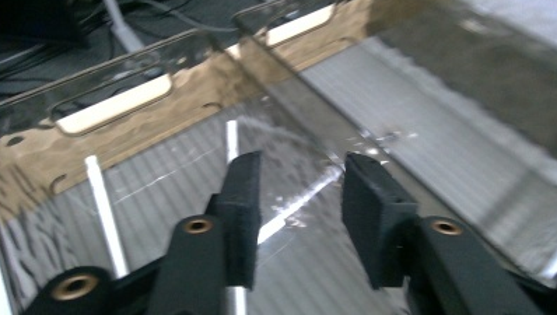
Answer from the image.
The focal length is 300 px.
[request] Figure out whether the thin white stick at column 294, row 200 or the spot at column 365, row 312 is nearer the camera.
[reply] The spot at column 365, row 312.
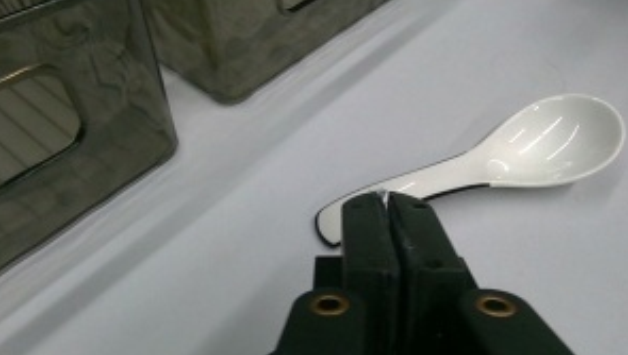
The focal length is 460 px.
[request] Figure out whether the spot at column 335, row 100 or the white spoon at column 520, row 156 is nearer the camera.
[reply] The white spoon at column 520, row 156.
